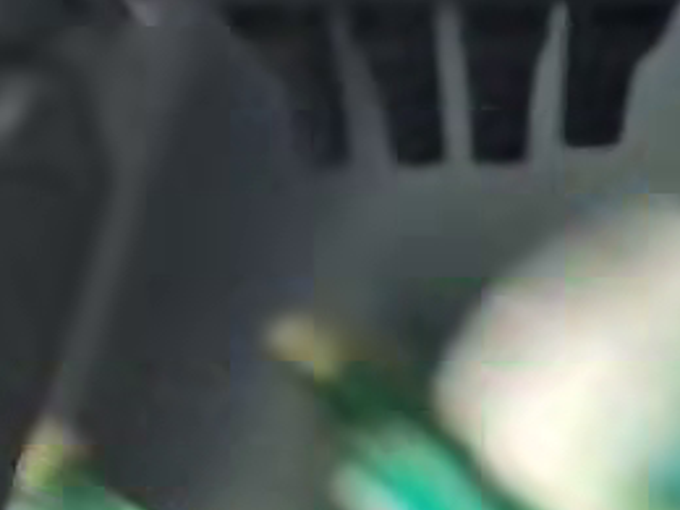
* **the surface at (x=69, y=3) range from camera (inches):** 3
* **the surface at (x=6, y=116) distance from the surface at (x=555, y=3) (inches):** 2
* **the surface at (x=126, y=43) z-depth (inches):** 3
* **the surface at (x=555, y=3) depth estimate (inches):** 3
